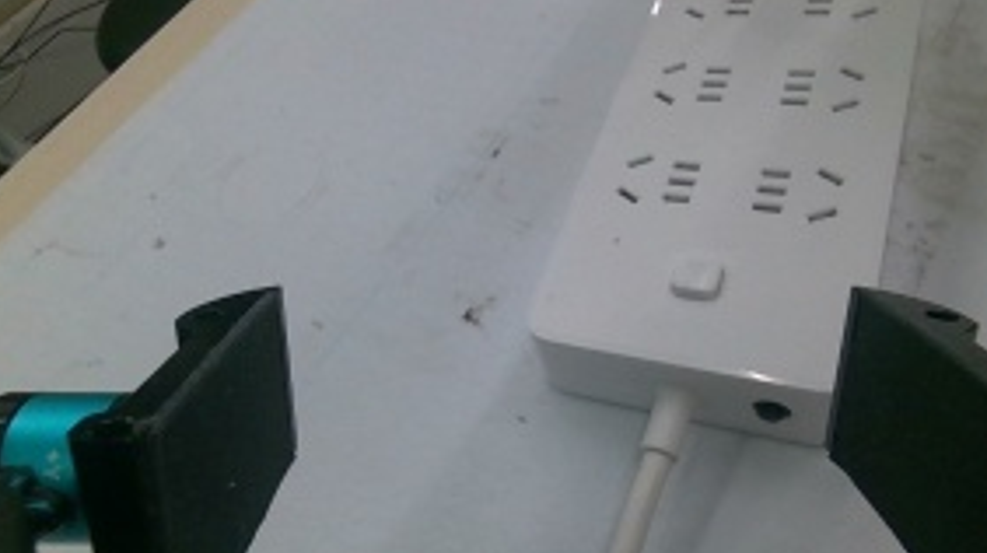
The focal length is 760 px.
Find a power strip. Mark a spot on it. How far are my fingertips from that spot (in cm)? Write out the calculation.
Where the fingertips would meet: pixel (558, 376), depth ≈ 11.4 cm
Power strip: pixel (722, 236), depth ≈ 20.8 cm
Ahead = object depth - fingertip depth = 20.8 - 11.4 = 9.4 cm
Right of the fingertips ≈ 5.3 cm
Down from the fingertips ≈ -3.2 cm
Distance = √(ahead² + right² + down²) = √(9.4² + 5.3² + (-3.2)²) = 11.3 cm
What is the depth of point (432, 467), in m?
0.23
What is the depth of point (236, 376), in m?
0.09
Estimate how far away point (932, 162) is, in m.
0.24
